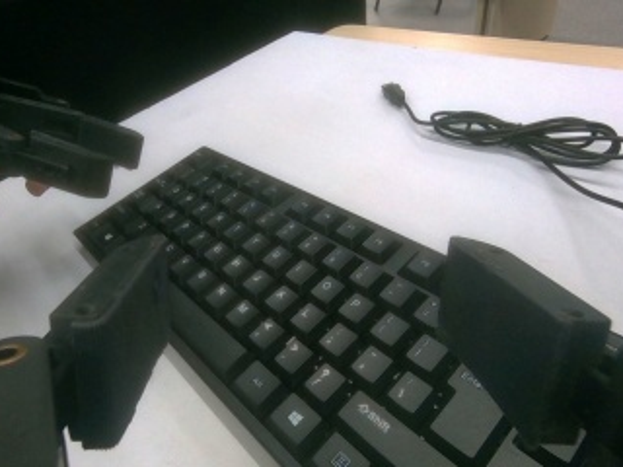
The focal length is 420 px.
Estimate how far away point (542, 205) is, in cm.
25.5
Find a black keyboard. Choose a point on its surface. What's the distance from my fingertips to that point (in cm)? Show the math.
Where the fingertips would meet: pixel (299, 258), depth ≈ 11.2 cm
Black keyboard: pixel (304, 290), depth ≈ 22.0 cm
Ahead = object depth - fingertip depth = 22.0 - 11.2 = 10.8 cm
Right of the fingertips ≈ 1.1 cm
Down from the fingertips ≈ 2.3 cm
Distance = sqrt(ahead^2 + right^2 + down^2) = sqrt(10.8^2 + 1.1^2 + 2.3^2) = 11.1 cm
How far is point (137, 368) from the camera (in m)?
0.08
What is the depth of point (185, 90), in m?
0.51
